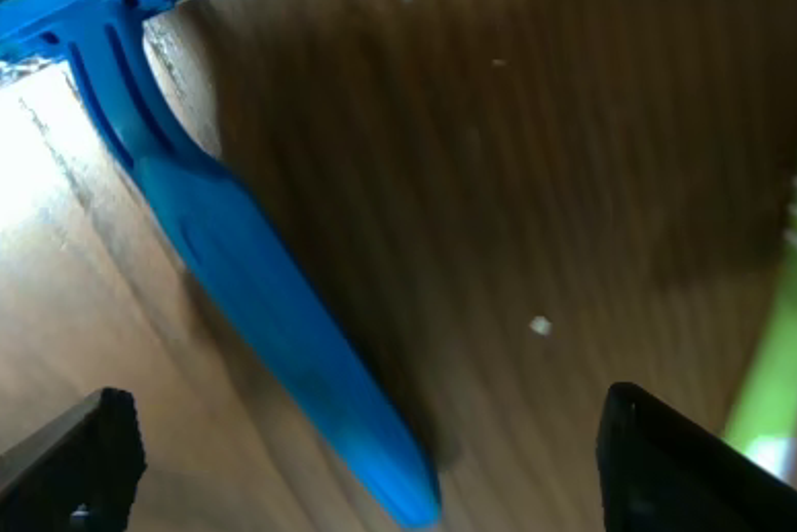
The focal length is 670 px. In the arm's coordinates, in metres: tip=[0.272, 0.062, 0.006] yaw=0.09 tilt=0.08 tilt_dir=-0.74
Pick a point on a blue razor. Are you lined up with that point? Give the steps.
Blue razor: at (66, 17)
Where the gripper would land: (343, 384)
Gap right in the image ≈ -0.031 m
Gap up in the image ≈ 0.055 m
Image right, in the arm's axes = (cos(yaw), sin(yaw)) = (cos(0.09), sin(0.09)) = (0.996, 0.090)
Image up, in the arm's axes = (-sin(yaw), cos(yaw)) = (-0.090, 0.996)
Move = gap right * image right + gap up * image up = -0.031 * (0.996, 0.090) + 0.055 * (-0.090, 0.996) = (-0.036, 0.052) m
Goal = tip + move = (0.272, 0.062) + (-0.036, 0.052) = (0.236, 0.114) m
Distance to move = sqrt((-0.036)^2 + 0.052^2) = 0.063 m
Lined up (within 0.02 m)? 0.063 >= 0.02, so no
